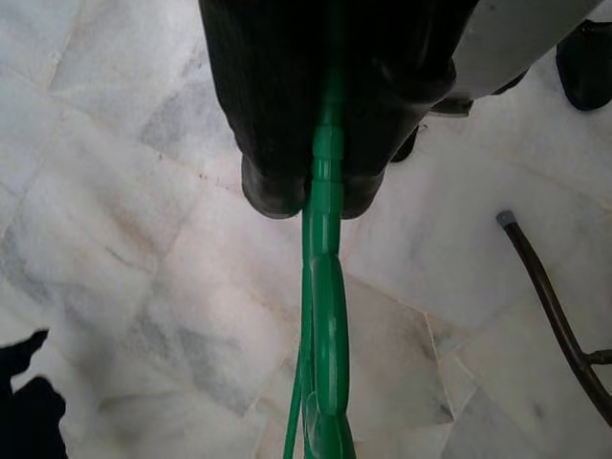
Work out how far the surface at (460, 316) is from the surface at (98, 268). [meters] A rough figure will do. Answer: 0.64 metres
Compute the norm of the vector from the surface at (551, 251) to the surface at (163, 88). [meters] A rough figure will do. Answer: 0.69 metres
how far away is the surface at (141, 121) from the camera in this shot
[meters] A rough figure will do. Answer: 0.64 metres
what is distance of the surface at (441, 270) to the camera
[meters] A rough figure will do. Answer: 0.63 metres
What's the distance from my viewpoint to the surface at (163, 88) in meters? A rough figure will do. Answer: 0.63 metres
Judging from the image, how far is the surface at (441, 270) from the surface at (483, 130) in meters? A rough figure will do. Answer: 0.23 metres
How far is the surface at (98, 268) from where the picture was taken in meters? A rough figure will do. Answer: 0.68 metres
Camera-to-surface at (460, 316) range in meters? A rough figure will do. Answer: 0.64 metres
